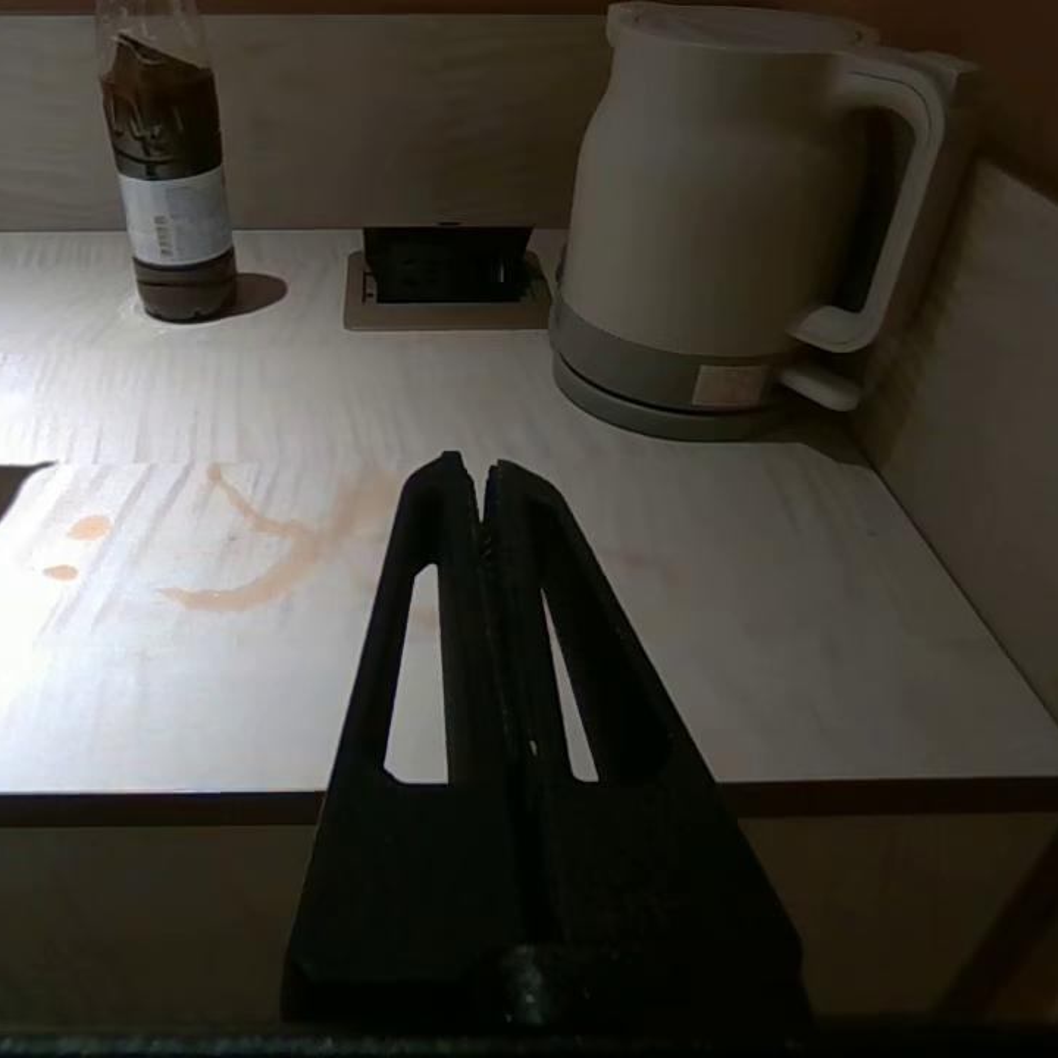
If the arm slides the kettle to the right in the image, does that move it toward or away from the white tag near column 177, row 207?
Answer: away from
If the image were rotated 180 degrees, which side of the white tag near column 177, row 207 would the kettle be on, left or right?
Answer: left
